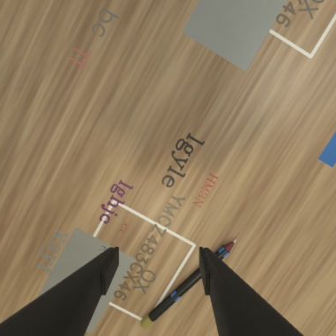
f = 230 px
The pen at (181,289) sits 20 centimeters from the camera.
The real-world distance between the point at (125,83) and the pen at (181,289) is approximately 19 centimeters.
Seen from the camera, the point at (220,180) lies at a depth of 20 centimeters.
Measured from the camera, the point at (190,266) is 21 centimeters away.
